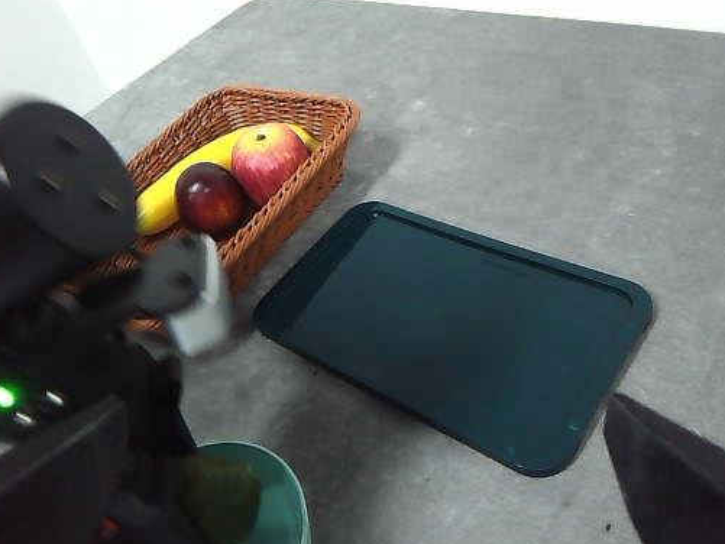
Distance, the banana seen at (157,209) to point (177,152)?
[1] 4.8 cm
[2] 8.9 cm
2

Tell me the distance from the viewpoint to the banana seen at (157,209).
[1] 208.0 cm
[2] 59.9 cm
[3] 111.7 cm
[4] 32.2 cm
2

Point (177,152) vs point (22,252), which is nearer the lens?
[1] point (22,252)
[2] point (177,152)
1

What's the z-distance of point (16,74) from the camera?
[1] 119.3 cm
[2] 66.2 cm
1

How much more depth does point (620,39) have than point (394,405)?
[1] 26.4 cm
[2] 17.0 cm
1

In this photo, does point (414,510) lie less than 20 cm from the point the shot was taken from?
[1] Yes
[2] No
2

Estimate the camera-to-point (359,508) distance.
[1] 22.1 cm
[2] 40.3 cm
2

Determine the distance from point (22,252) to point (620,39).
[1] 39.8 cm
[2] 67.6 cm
2

